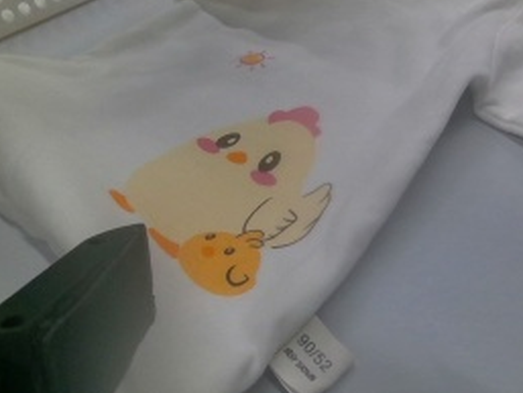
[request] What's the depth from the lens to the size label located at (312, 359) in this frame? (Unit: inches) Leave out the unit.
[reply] 5.5
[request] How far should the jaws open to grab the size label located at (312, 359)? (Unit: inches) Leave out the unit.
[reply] 0.9
